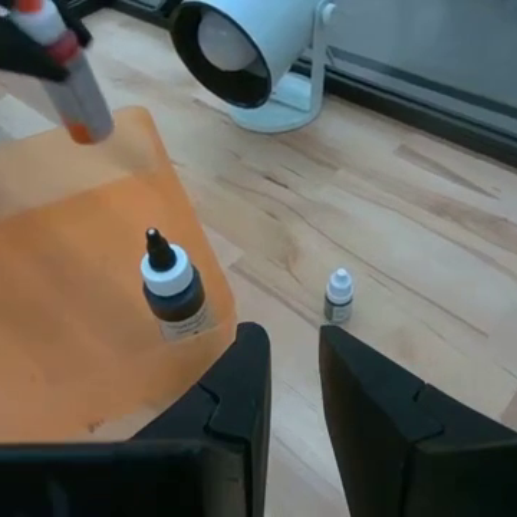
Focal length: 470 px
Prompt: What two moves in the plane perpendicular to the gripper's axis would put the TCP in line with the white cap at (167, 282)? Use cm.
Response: left: 5.7 cm, then down: 4.4 cm

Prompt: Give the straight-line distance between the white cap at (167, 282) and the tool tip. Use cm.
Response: approx. 15.9 cm

